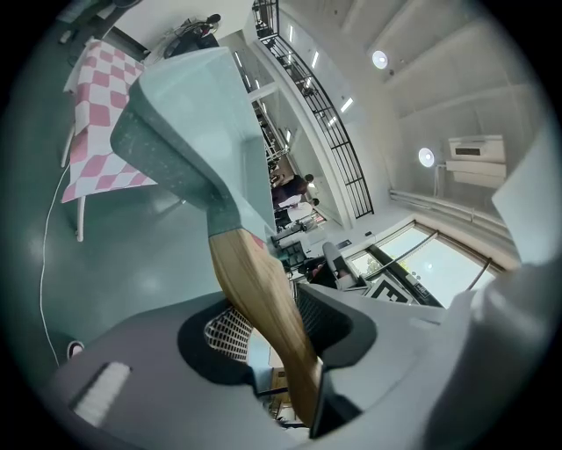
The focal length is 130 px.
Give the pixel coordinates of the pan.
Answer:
(189,115)

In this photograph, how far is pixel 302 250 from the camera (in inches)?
168.16

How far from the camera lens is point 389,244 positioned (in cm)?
330.9

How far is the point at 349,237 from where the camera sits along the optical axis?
3902 mm

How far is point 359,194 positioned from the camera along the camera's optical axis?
4.229 meters

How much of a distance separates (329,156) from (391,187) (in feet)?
9.532

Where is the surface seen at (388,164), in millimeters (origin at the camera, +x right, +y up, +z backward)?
(4069, 2152, -3834)

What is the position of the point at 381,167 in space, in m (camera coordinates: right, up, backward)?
(3.790, 2.044, -3.944)

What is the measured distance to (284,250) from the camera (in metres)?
4.555

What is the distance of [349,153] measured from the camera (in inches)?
149.98

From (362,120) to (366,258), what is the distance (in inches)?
182.79

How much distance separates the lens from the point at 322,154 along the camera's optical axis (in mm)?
3672

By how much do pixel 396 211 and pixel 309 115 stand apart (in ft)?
13.742

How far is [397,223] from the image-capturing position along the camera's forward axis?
320.3 centimetres

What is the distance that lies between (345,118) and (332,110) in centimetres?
57.2

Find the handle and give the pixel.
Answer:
[261, 300]
